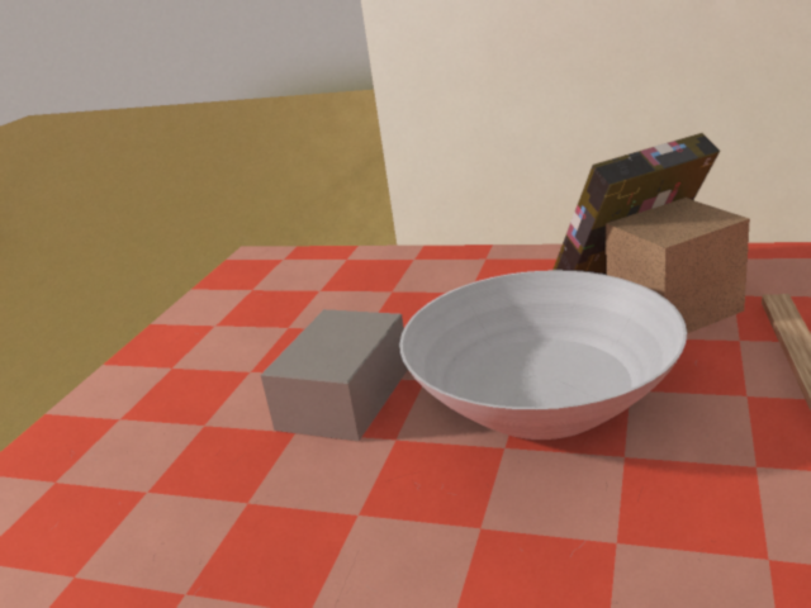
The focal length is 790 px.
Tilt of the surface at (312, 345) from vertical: 90 degrees
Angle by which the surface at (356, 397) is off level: 89 degrees
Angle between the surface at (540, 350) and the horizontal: 0 degrees
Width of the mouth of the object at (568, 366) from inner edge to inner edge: 11 centimetres
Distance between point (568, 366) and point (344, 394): 10 centimetres
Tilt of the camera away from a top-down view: 64 degrees
